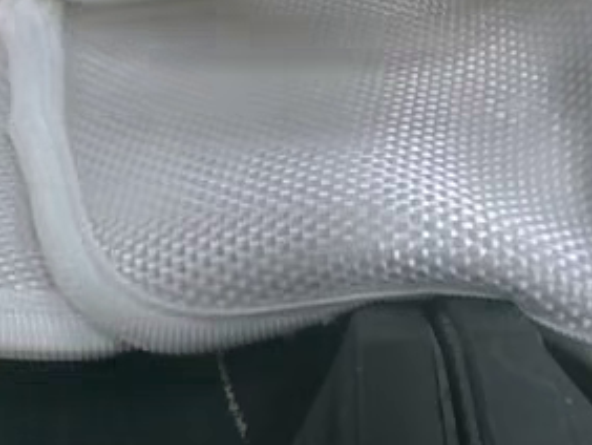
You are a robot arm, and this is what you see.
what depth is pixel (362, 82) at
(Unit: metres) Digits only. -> 0.104
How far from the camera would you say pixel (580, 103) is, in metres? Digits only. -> 0.101
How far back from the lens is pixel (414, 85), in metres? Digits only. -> 0.103
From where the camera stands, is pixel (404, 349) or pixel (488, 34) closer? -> pixel (404, 349)
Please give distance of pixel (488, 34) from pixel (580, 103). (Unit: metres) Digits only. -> 0.015
